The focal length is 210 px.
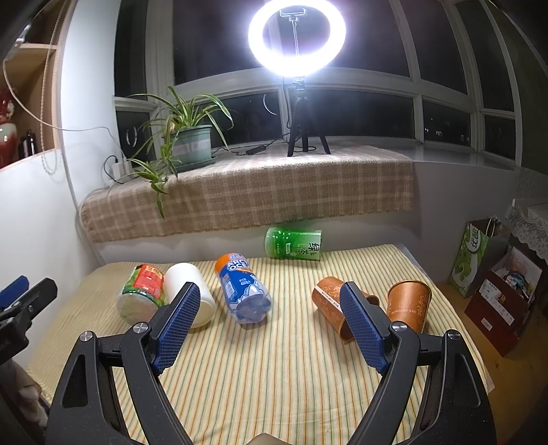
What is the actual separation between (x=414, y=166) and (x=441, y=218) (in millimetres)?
207

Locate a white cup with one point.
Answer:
(184, 276)

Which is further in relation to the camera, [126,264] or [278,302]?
[126,264]

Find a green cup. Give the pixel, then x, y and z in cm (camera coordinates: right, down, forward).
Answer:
(294, 243), at (5.0, 3.2, 42.2)

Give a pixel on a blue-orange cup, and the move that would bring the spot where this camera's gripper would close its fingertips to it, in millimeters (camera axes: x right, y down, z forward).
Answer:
[241, 291], offset (-40, 52, 154)

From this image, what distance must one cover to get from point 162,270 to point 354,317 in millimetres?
473

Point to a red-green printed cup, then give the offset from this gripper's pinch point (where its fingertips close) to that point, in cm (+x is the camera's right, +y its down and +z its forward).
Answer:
(142,293), offset (-19.4, 6.3, 13.9)

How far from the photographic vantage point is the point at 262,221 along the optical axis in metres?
0.469

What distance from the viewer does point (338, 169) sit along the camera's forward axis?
41.6cm

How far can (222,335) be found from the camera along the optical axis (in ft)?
0.932

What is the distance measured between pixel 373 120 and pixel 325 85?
1.195ft

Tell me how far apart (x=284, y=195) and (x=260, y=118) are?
2.735ft

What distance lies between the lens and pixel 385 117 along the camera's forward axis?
3.450ft

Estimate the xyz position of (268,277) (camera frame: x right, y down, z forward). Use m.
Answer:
(-0.003, 0.097, 0.403)

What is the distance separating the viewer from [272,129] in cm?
109.7

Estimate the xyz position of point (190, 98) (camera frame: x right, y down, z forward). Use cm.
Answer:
(-44.8, -73.3, 97.1)

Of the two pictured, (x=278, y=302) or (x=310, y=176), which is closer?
(x=278, y=302)

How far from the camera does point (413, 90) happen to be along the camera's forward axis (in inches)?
35.86

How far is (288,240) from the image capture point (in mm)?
427

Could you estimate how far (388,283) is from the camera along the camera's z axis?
1.094ft

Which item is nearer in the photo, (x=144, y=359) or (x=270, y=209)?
(x=144, y=359)
